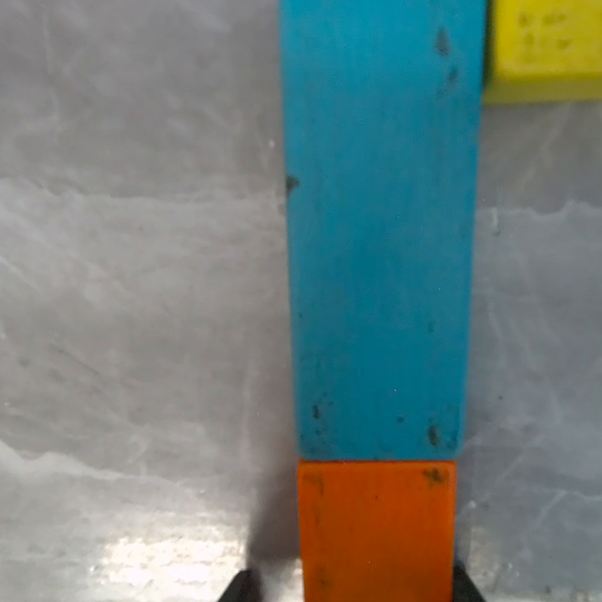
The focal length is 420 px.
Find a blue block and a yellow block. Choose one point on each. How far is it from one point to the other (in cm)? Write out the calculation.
Blue block: at (383, 51), depth ≈ 6.1 cm
Yellow block: at (579, 43), depth ≈ 6.0 cm
Difference in the image plane ≈ 2.8 cm
Depth difference = 6.1 - 6.0 = 0.1 cm
Straight-line distance = √(difference in the image plane² + depth difference²) = √(2.8² + 0.1²) = 2.8 cm
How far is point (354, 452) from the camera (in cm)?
7.4
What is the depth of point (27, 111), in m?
0.078
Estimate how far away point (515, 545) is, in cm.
9.5
